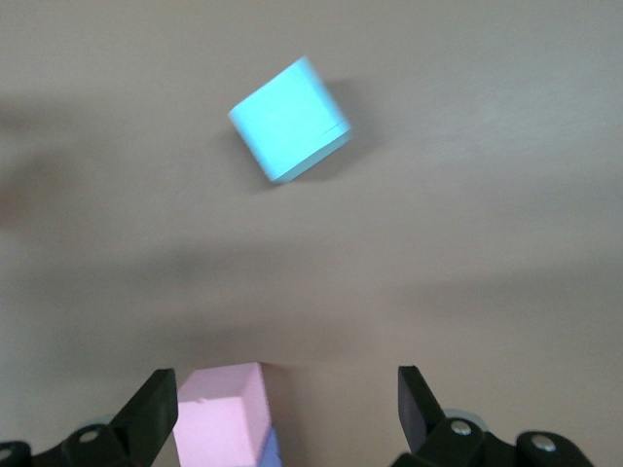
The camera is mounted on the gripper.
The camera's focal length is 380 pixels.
[request] Report the depth value at the light blue block near 291,119. In cm, please.
[reply] roughly 25.1 cm
[request] Can you see if the pink block near 222,413 is left of the fingertips? True or false?
[reply] true
[request] How far ahead along the tool axis is the pink block near 222,413 from the TCP (cm)?
[reply] roughly 9.9 cm
